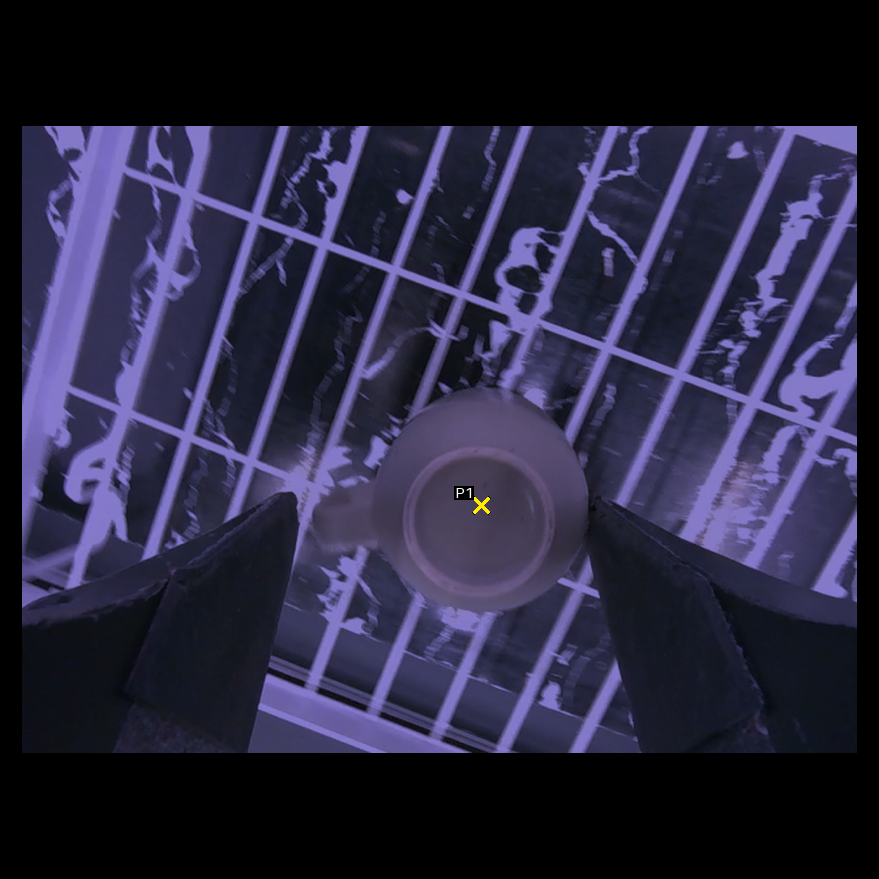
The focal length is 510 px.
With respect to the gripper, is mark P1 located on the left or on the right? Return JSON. {"answer": "right"}
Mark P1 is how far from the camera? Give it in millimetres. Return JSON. {"answer_mm": 134}
